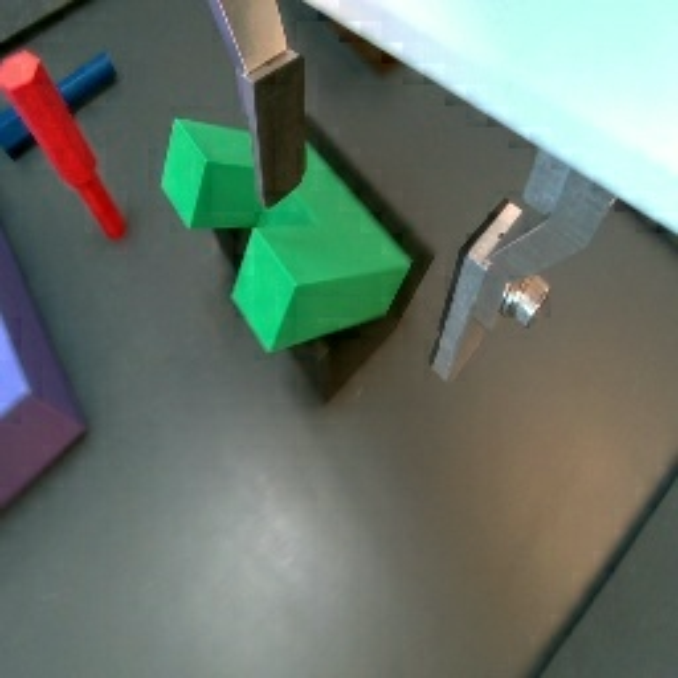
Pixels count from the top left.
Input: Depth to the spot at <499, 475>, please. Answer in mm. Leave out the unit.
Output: 232
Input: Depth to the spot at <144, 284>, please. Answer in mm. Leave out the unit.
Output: 287
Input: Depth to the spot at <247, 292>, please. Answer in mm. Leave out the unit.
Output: 189
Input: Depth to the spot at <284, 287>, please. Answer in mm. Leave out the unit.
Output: 174
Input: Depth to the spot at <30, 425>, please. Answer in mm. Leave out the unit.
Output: 217
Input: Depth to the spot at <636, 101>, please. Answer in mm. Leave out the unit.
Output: 60
